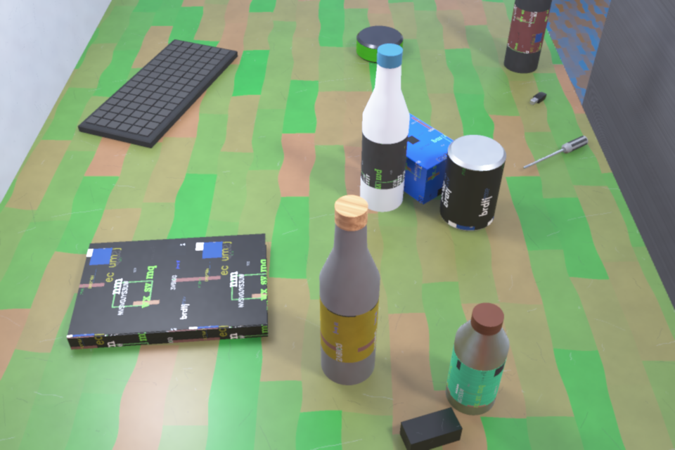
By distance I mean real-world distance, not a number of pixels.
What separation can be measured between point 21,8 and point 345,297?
0.721m

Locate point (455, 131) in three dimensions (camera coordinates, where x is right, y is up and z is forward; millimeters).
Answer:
(188, 149, 1122)

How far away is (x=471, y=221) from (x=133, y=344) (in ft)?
1.475

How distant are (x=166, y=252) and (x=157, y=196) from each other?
0.142 metres

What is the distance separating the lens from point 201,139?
1.102 m

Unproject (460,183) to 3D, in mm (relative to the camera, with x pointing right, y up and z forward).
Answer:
(156, 52, 898)

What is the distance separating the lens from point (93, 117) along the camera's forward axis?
1115 millimetres

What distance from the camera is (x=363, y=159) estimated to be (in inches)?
36.95

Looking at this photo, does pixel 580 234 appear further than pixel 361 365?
Yes

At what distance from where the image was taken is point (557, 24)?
3262 millimetres

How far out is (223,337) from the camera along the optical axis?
2.660 ft

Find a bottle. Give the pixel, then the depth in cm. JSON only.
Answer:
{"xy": [384, 135], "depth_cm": 89.2}

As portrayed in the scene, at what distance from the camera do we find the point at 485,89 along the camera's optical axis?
3.980 ft

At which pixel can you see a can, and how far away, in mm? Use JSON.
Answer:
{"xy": [375, 39], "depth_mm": 1270}

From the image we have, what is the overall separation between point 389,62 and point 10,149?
1.857 feet

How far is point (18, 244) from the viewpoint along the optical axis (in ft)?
3.044

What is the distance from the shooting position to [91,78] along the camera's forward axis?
1.236 metres

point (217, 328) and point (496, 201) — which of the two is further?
point (496, 201)

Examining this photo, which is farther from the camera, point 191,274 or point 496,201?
point 496,201
